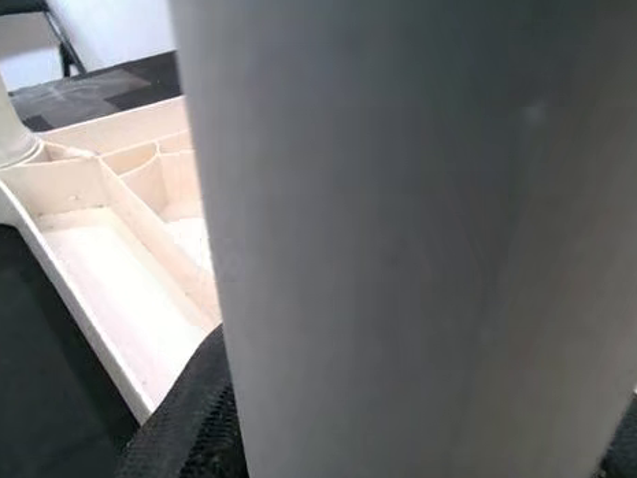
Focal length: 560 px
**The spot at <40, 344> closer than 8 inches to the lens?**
no

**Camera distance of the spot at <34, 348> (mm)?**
273 millimetres

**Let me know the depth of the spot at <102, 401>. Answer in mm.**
249 millimetres

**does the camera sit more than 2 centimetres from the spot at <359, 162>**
yes

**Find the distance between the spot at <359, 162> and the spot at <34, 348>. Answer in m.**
0.275 metres

